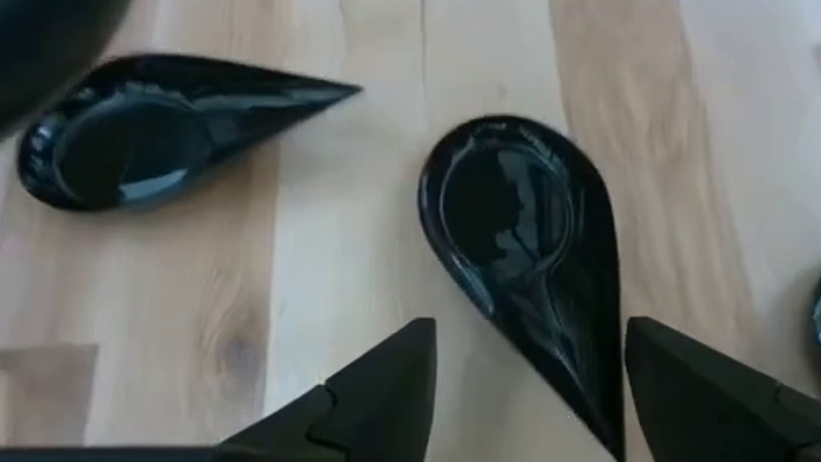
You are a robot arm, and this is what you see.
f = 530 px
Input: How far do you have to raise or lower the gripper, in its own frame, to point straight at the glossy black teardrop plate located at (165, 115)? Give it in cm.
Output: You'd move 4.2 cm up.
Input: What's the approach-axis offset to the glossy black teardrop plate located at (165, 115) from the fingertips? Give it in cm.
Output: 5.6 cm ahead.
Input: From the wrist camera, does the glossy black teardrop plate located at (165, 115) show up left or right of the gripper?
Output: Looks like left.
